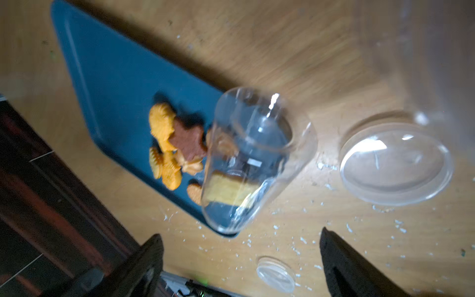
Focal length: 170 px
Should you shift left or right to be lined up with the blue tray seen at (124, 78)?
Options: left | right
left

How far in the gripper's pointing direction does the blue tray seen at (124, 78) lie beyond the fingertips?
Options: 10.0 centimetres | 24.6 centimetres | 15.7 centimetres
15.7 centimetres

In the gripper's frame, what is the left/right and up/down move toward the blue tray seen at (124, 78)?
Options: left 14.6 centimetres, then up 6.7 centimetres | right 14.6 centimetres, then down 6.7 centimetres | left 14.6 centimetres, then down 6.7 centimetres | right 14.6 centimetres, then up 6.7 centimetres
left 14.6 centimetres, then up 6.7 centimetres

